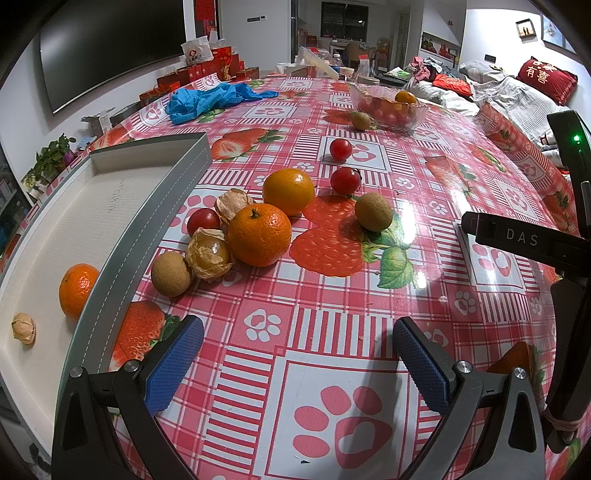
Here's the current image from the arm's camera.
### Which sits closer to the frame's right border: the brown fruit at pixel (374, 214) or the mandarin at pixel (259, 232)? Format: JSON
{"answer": "the brown fruit"}

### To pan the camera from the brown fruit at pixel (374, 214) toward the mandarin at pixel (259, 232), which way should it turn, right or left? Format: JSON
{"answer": "left"}

